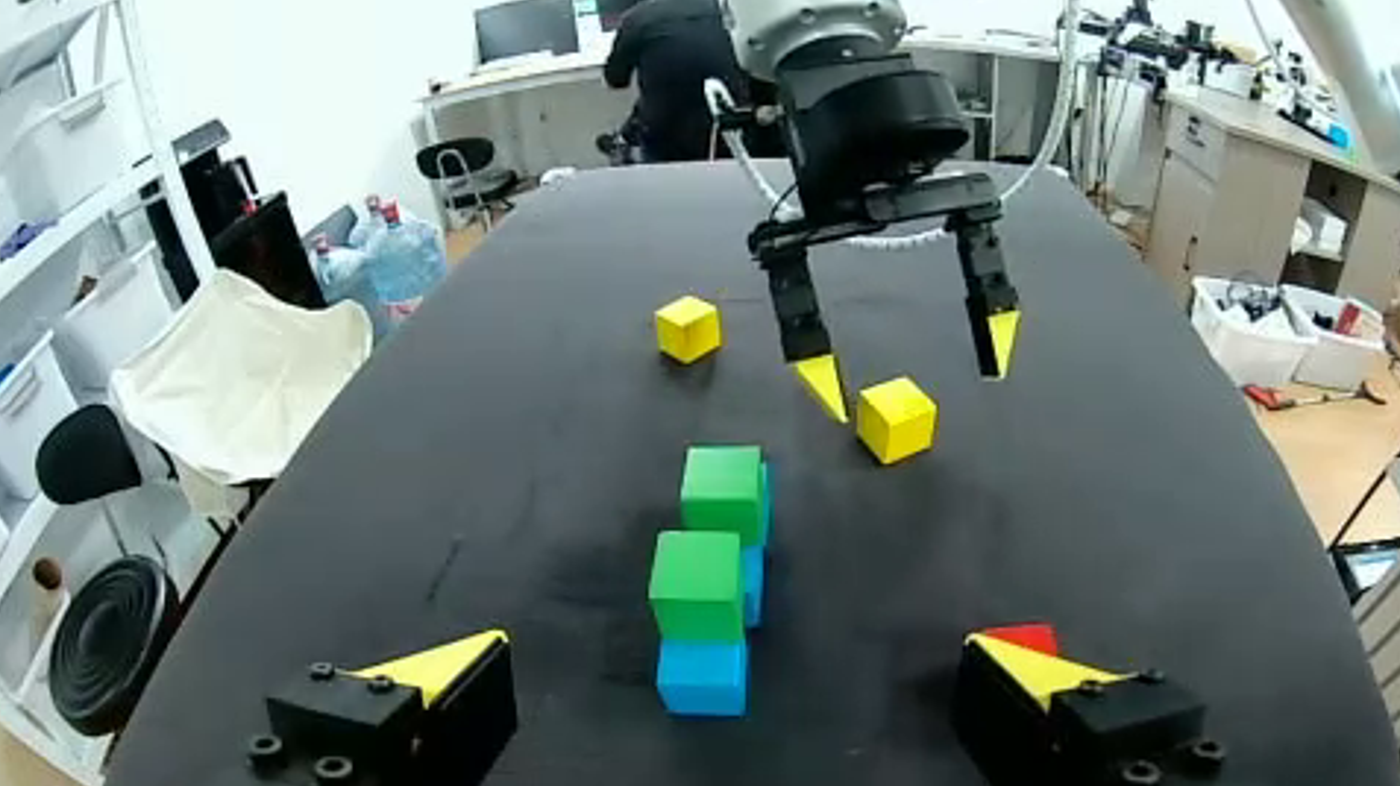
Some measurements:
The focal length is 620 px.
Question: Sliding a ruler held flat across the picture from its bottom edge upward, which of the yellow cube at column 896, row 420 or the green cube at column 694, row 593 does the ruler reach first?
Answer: The green cube.

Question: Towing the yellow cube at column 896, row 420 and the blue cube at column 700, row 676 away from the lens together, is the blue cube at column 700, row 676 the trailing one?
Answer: Yes.

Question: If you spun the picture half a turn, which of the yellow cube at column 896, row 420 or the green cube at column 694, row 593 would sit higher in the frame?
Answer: The green cube.

